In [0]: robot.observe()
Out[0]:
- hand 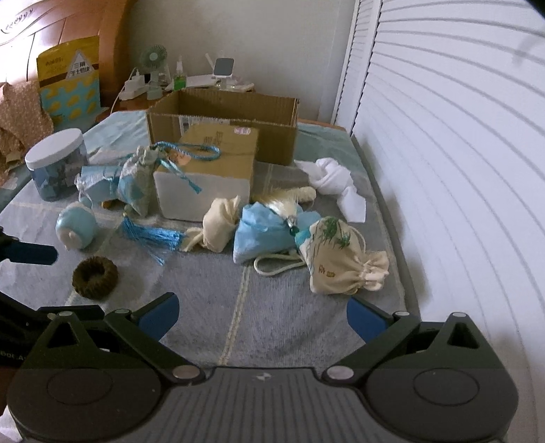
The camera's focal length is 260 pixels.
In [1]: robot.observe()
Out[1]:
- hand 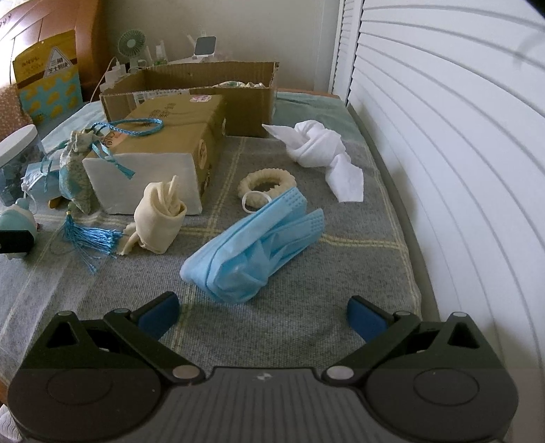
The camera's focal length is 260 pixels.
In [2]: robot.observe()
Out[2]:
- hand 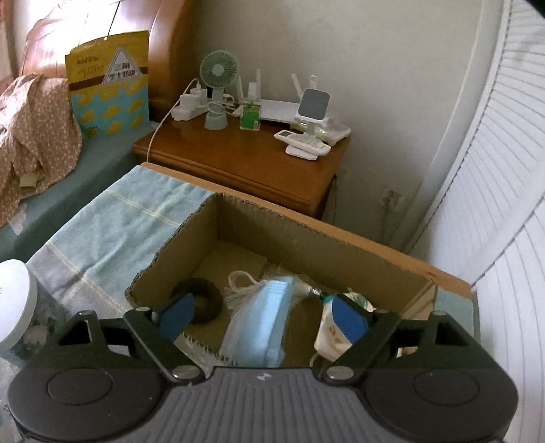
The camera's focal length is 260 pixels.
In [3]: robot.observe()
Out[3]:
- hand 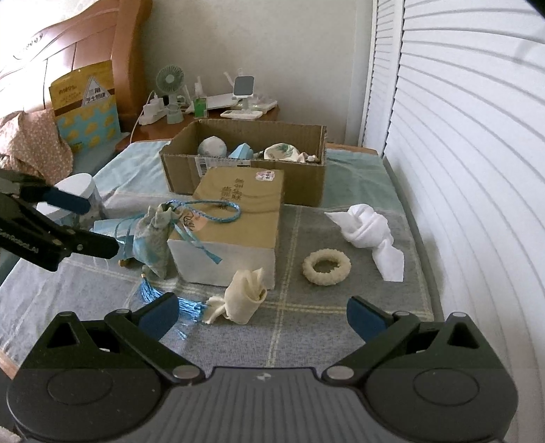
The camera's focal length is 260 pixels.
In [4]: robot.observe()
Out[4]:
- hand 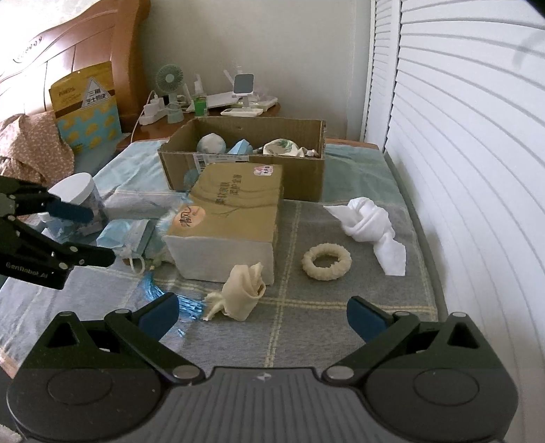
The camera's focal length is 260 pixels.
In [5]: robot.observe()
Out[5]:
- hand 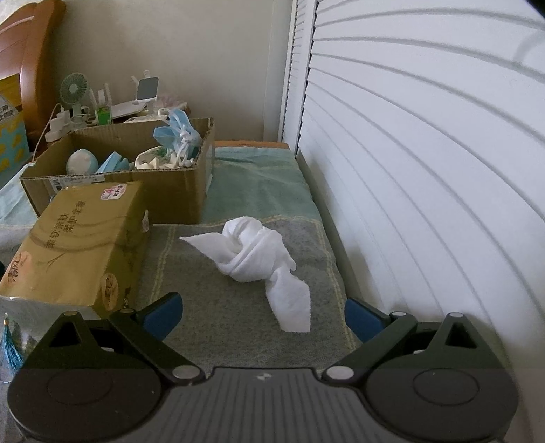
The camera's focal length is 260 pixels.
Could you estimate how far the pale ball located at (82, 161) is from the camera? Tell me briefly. Somewhere near 0.257 metres.
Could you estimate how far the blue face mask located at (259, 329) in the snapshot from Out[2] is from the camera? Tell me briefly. Depth: 0.184 metres.
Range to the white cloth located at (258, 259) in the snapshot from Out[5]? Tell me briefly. 0.170 metres, roughly.
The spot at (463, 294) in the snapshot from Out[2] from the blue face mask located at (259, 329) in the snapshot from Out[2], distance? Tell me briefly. Around 0.286 metres.
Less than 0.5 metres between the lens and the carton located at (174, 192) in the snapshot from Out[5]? yes
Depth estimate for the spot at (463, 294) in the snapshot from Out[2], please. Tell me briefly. Somewhere near 0.275 metres.
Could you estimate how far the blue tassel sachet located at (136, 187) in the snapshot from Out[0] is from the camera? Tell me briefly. Depth: 0.247 metres.
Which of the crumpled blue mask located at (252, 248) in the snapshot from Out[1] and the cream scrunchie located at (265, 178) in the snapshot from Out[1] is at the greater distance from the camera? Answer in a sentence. The cream scrunchie is further away.
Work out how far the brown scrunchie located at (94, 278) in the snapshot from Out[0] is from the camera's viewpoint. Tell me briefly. Roughly 0.193 metres.
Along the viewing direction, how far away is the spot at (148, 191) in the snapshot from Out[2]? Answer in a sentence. I'd estimate 0.358 metres.
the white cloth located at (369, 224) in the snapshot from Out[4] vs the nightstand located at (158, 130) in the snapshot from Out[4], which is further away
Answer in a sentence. The nightstand is further.
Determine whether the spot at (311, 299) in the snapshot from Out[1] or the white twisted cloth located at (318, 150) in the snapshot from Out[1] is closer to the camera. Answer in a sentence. The spot at (311, 299) in the snapshot from Out[1] sits closer.
